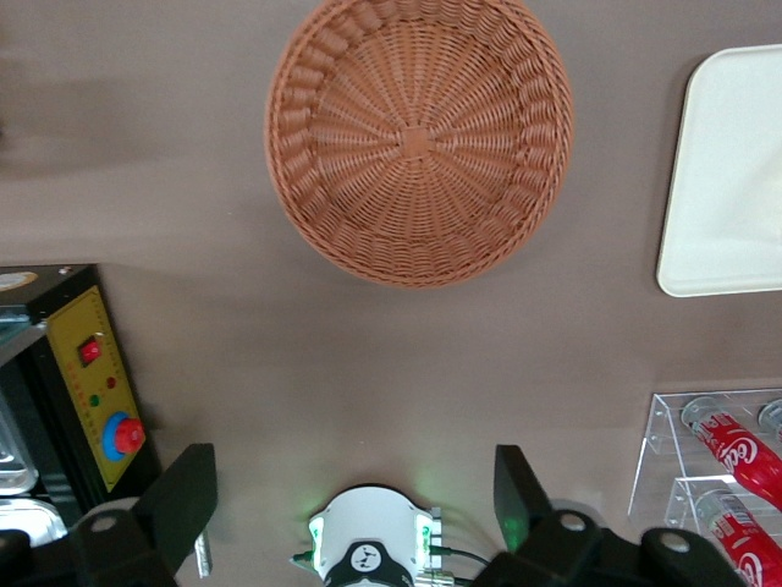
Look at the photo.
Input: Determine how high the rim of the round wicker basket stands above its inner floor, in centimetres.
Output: 5 cm
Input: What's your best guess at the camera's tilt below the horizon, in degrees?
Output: 67°
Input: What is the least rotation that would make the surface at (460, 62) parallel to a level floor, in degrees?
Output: 2°
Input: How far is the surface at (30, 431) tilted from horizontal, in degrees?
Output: 3°
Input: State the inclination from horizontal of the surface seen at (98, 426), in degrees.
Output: 88°
